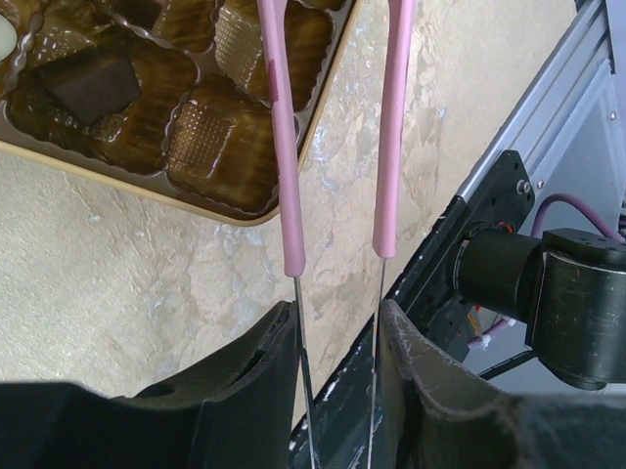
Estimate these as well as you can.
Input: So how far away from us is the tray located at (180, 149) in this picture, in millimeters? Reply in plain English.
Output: The depth of the tray located at (180, 149) is 156 mm.
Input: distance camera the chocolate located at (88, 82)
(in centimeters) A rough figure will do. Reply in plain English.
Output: The range from the camera to the chocolate located at (88, 82) is 14 cm.
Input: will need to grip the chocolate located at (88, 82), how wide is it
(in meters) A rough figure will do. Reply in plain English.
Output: To fit around the chocolate located at (88, 82), the fingers should spread 0.03 m.
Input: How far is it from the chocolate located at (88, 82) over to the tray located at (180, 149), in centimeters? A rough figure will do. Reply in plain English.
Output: The distance from the chocolate located at (88, 82) to the tray located at (180, 149) is 3 cm.
